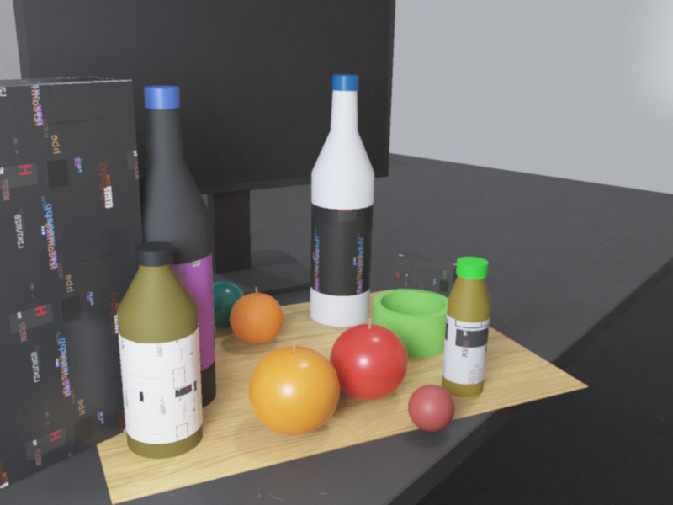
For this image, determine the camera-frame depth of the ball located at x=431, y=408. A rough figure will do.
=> 63 cm.
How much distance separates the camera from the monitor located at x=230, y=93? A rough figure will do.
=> 96 cm.
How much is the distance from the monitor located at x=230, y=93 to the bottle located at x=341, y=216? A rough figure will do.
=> 26 cm.
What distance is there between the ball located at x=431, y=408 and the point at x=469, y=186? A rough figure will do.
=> 113 cm.
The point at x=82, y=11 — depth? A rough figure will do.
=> 84 cm.
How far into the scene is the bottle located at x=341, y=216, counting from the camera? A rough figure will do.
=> 84 cm.
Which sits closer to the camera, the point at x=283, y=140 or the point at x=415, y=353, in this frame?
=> The point at x=415, y=353.
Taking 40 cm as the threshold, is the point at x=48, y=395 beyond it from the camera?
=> Yes.
